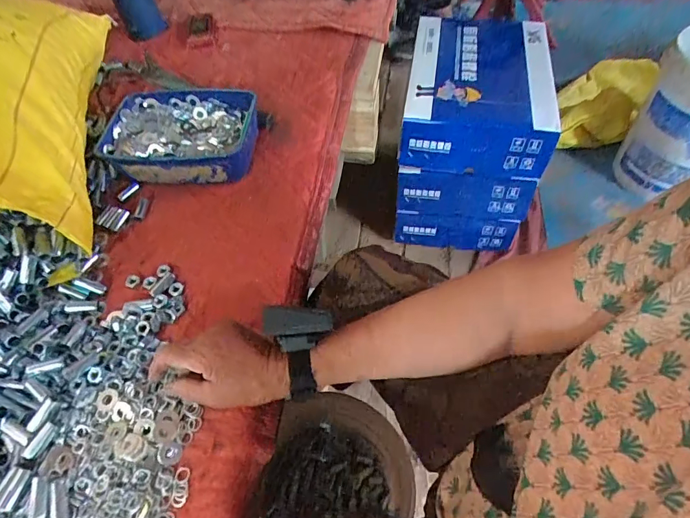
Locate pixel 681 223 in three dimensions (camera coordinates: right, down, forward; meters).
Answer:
(0.211, -0.023, 0.269)

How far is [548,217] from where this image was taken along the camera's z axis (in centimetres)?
114.8

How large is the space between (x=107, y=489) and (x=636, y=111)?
56.62 inches

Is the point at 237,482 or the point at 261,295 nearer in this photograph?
the point at 237,482

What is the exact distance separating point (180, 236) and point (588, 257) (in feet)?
1.495

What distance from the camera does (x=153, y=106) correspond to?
64.3 cm

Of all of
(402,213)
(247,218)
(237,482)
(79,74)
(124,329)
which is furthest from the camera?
(402,213)

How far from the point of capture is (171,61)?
0.867m

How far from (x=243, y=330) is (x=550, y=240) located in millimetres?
1014

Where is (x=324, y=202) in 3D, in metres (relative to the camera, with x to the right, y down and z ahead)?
(-0.029, -0.080, 0.607)

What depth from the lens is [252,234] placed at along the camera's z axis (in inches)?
21.57

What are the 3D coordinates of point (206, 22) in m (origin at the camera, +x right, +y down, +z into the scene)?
(-0.272, -0.463, 0.838)

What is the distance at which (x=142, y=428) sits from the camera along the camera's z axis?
0.411 metres

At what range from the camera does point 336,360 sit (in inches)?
16.71

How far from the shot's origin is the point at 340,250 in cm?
113.3

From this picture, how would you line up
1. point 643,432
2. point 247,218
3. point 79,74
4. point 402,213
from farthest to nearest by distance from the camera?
point 402,213, point 79,74, point 247,218, point 643,432

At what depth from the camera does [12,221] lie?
0.485m

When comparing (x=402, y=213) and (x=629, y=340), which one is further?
(x=402, y=213)

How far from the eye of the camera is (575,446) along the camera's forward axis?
11.93 inches

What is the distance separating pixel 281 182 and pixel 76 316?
0.992 ft

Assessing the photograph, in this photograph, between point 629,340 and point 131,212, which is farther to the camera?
point 131,212

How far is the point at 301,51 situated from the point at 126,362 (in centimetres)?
70.9

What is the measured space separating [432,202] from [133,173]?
619 millimetres
